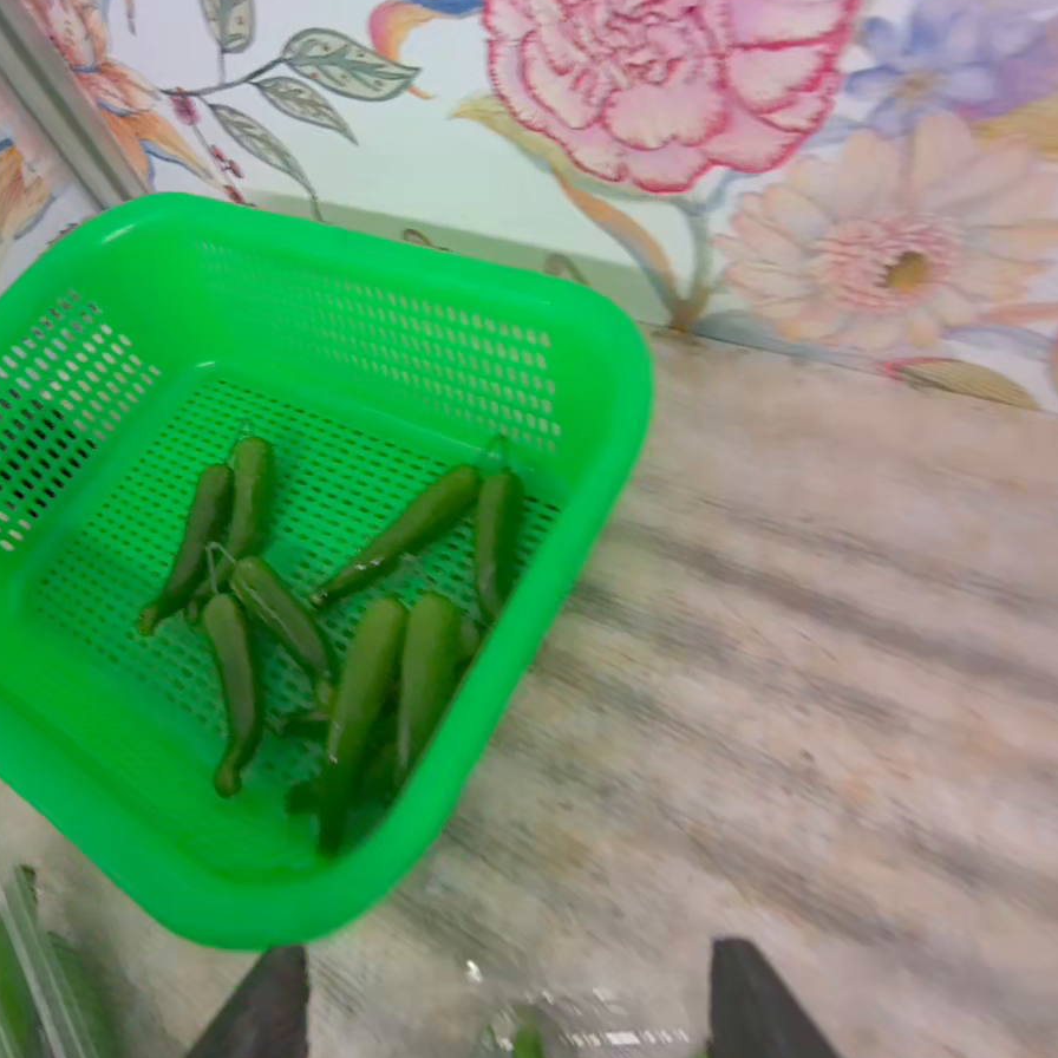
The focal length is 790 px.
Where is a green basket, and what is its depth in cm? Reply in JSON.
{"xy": [201, 321], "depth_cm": 49.3}
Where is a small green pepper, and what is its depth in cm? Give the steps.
Location: (422, 523)
Edge pixels: (341, 597), (477, 472)
Size in pixels = √((477 - 341)² + (597 - 472)²) = 185 px
Physical size ≈ 8.9 cm
Distance from the camera = focal length × physical size / size in pixels = 790 × 8.9 / 185 = 38.0 cm
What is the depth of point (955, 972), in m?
0.27
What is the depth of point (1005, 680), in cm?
31.1
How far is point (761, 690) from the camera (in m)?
0.33
